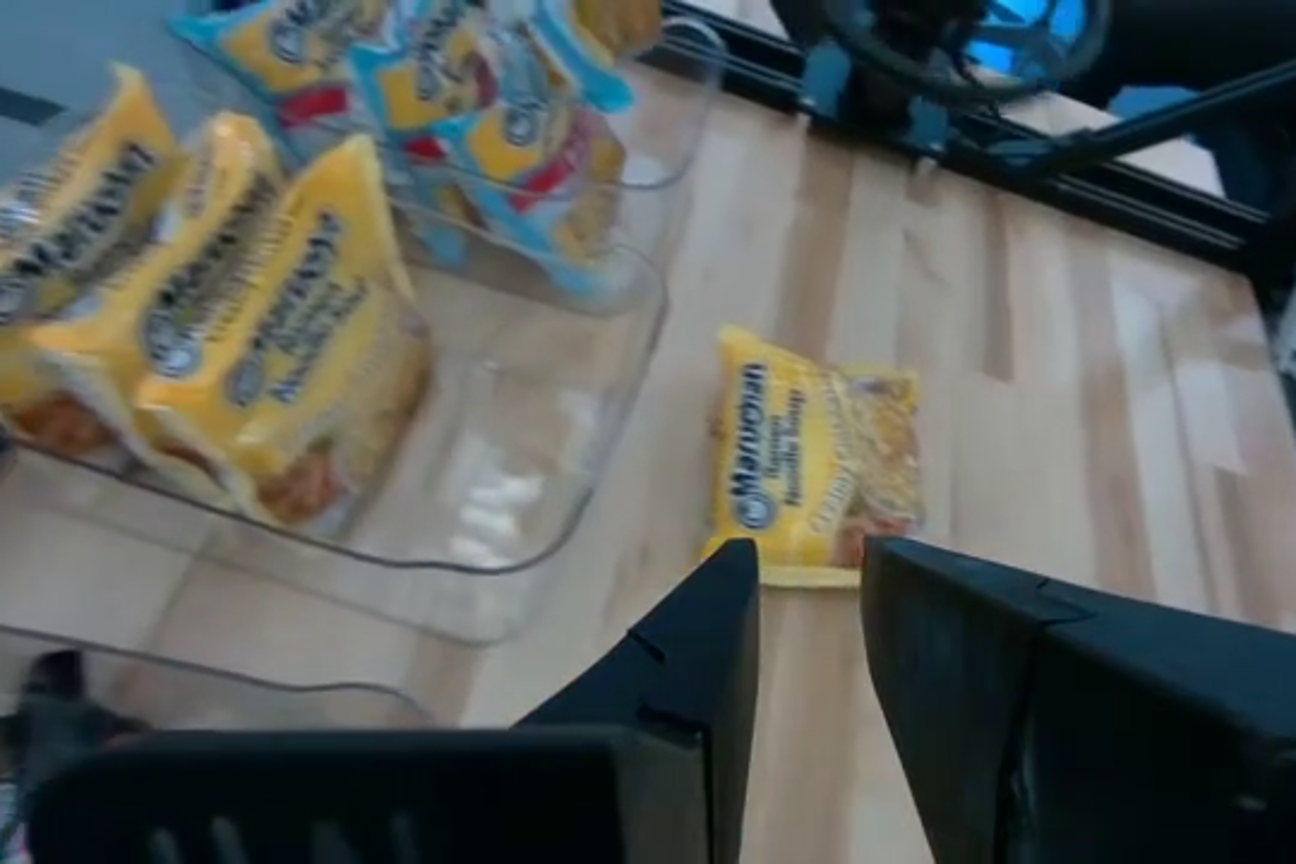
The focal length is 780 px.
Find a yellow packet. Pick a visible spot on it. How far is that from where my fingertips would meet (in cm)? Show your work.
Where the fingertips would meet: at (809, 576), depth ≈ 11.0 cm
Yellow packet: at (817, 483), depth ≈ 40.1 cm
Forward = object depth − fingertip depth = 40.1 − 11.0 = 29.1 cm
Right of the fingertips ≈ 3.1 cm
Down from the fingertips ≈ 0.3 cm
Total distance = √(forward² + right² + down²) = √(29.1² + 3.1² + 0.3²) = 29.3 cm
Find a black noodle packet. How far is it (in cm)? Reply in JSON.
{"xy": [22, 745], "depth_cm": 22.1}
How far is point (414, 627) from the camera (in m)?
0.343
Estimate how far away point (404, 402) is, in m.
0.386
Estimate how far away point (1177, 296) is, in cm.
63.7
